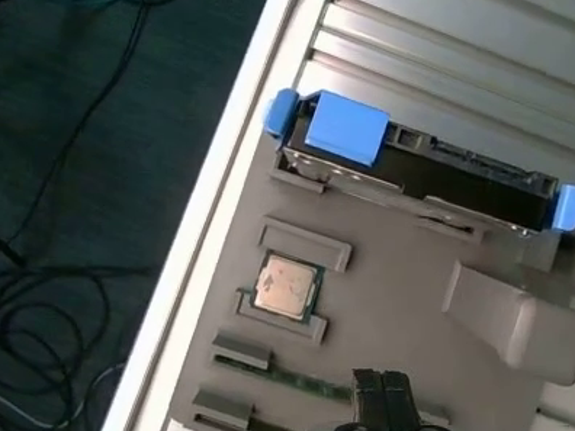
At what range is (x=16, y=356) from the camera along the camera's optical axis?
4.073 ft

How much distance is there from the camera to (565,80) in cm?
35.2

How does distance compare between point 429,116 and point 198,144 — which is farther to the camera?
point 198,144

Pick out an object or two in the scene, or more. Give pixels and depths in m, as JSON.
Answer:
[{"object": "grey holder tray", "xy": [381, 302], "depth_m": 0.356}, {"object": "floor", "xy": [48, 112], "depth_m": 1.209}, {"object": "processor chip", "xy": [286, 286], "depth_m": 0.350}, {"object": "memory stick", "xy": [310, 379], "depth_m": 0.354}, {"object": "disk", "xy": [453, 174], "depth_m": 0.206}]

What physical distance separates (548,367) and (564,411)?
0.176 meters

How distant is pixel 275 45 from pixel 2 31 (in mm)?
1056

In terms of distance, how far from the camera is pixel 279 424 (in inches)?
14.22

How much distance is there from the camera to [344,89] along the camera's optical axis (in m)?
0.360

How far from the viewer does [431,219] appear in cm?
31.7

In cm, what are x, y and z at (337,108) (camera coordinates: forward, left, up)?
(20.3, -1.8, 3.8)

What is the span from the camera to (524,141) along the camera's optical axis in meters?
0.355

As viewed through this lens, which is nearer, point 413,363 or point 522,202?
point 522,202

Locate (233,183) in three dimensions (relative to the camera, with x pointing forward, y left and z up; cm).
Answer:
(36.8, 3.4, 2.1)

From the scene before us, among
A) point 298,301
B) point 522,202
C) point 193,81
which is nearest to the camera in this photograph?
point 522,202

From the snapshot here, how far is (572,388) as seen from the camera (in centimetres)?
35.8

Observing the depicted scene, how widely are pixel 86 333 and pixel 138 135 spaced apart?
419 millimetres

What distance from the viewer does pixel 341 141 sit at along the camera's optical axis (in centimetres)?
20.3

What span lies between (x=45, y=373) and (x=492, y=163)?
122.9 centimetres
